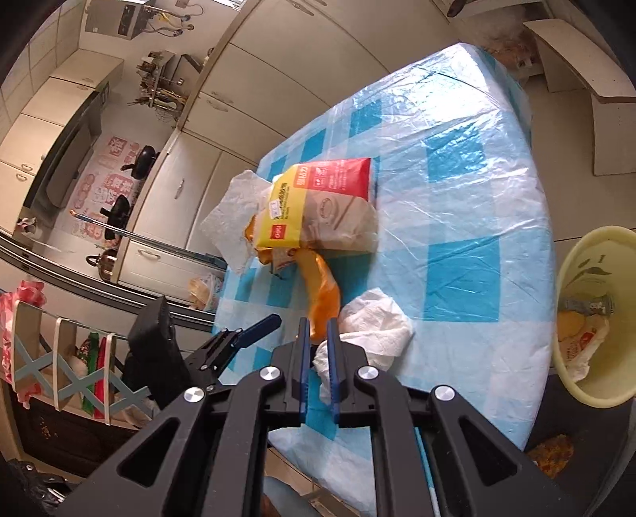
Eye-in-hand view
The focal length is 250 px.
How far away does pixel (239,102) sit from the point where this was shot in metres? Return JSON.
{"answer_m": 1.04}
How far away does pixel (209,199) sit from the point where this was shot in metres? Return JSON.
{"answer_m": 1.33}
How far away does pixel (172,147) sit from the point where this was shot in metres? Return JSON.
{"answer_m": 1.17}
